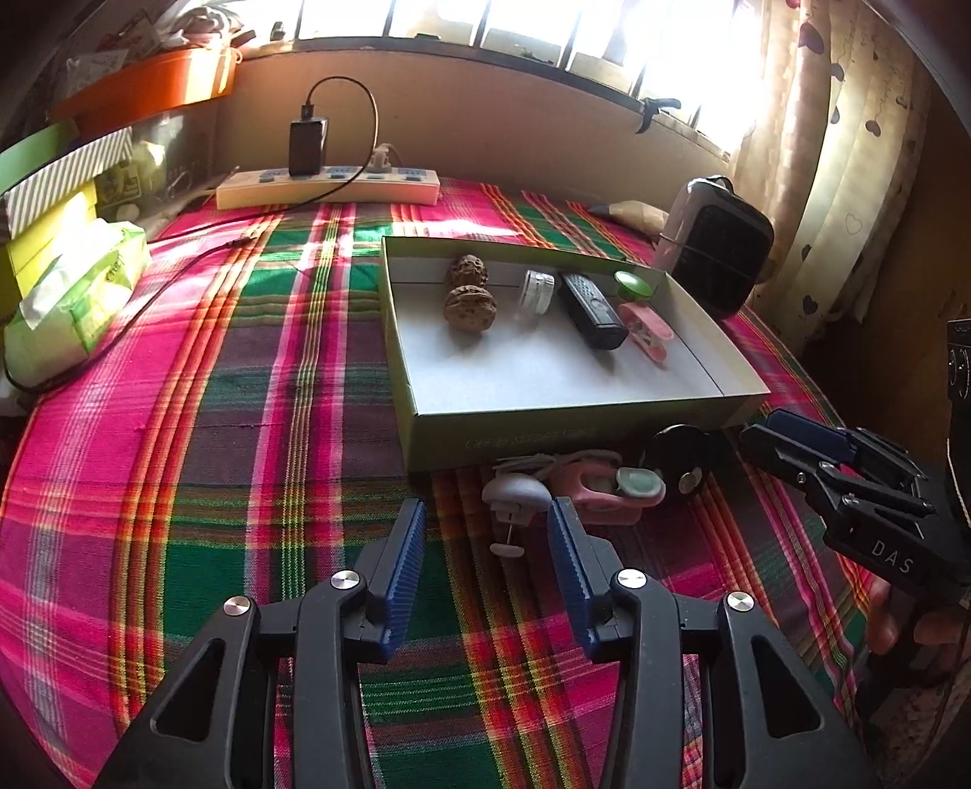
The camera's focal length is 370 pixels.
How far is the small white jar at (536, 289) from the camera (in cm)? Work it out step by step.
True size ≈ 2.9 cm
Edge pixels: (531, 315), (541, 272)
Apparent size = sqrt((541 - 531)^2 + (315 - 272)^2) = 44 px
Distance = focal length * true size / apparent size = 370 * 2.9 / 44 = 24.4 cm
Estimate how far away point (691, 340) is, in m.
0.268
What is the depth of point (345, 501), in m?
0.133
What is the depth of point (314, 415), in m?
0.155
